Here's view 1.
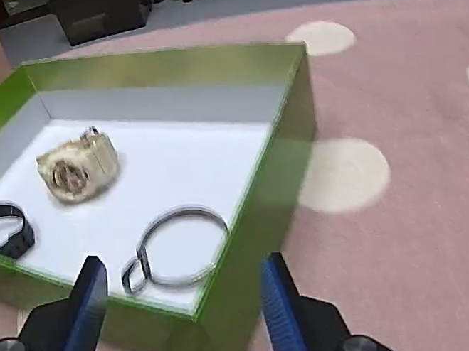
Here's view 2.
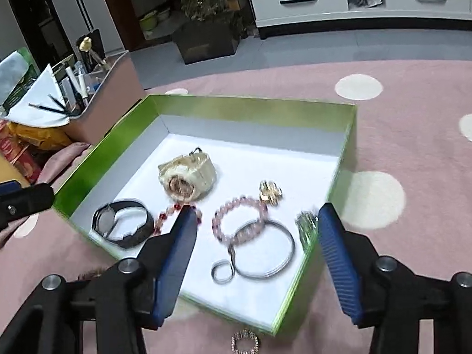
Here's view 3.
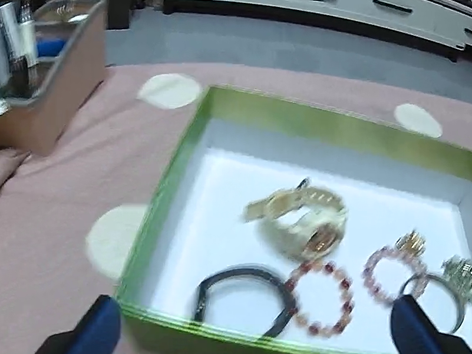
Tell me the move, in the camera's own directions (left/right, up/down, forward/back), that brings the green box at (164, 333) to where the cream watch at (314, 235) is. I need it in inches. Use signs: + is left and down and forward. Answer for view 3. [-3.5, -1.6, +3.6]
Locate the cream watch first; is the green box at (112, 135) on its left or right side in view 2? left
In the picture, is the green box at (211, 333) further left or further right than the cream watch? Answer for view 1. right
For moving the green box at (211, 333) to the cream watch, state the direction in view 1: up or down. up
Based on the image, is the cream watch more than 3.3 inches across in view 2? no
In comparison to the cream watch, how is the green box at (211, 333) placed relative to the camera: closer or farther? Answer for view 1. closer
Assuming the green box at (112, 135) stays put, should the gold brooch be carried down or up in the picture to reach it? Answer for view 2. up
